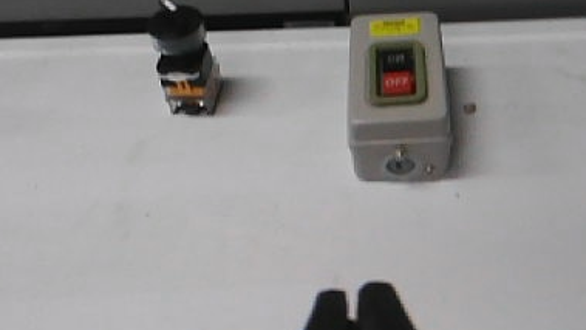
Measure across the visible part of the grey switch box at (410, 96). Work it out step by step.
Physical span ≈ 5.6 cm
Edges: (348, 96), (447, 96)
Span in pixels = 447 - 348 = 99 px
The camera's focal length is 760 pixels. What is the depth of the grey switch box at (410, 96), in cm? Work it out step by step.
Depth = focal length × physical span / span in pixels = 760 × 5.6 / 99 = 43.0 cm
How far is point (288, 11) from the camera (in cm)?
56.9
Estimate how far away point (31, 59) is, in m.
0.559
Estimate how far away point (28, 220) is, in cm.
44.8
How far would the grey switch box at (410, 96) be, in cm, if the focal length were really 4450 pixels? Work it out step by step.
Depth = focal length × physical span / span in pixels = 4450 × 5.6 / 99 = 251.7 cm
